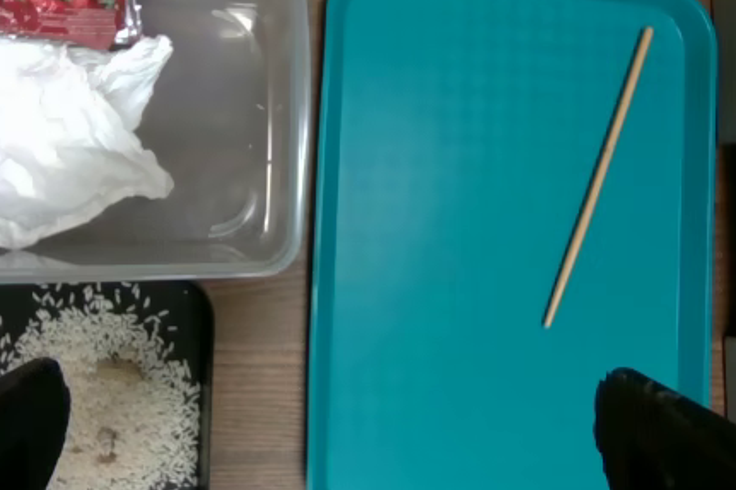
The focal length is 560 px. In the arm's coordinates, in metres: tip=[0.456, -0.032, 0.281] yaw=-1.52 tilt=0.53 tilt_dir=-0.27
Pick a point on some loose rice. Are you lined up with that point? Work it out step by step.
Loose rice: pixel (101, 381)
Going straight down, the gripper lands at: (260, 273)
Gap right in the picture ≈ -0.097 m
Gap up in the picture ≈ -0.076 m
Picture right, in the arm's axes = (cos(yaw), sin(yaw)) = (cos(-1.52), sin(-1.52)) = (0.051, -0.999)
Picture up, in the arm's axes = (-sin(yaw), cos(yaw)) = (0.999, 0.051)
Move = gap right × picture right + gap up × picture up = -0.097 × (0.051, -0.999) + (-0.076) × (0.999, 0.051) = (-0.081, 0.093) m
Goal = tip + move = (0.456, -0.032) + (-0.081, 0.093) = (0.375, 0.061) m
Length of the move = √((-0.081)² + 0.093²) = 0.123 m
Lined up (within 0.02 m)? 0.123 ≥ 0.02, so no
